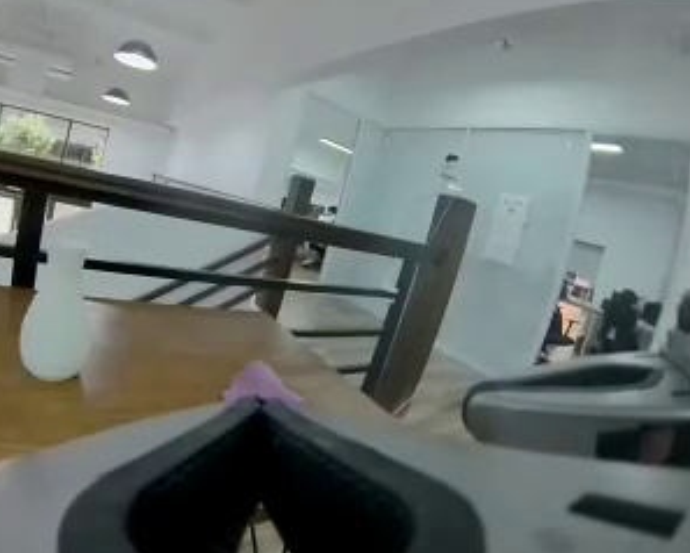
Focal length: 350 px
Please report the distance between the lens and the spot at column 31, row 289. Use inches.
Roughly 22.7 inches from the viewpoint.

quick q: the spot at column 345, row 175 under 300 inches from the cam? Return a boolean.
true

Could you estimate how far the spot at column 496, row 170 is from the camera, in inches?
Estimated at 135.9 inches.

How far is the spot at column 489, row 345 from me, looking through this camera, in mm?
Looks like 3463 millimetres.

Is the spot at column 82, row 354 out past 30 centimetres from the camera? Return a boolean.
true

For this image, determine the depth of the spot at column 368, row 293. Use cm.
The spot at column 368, row 293 sits about 144.7 centimetres away.

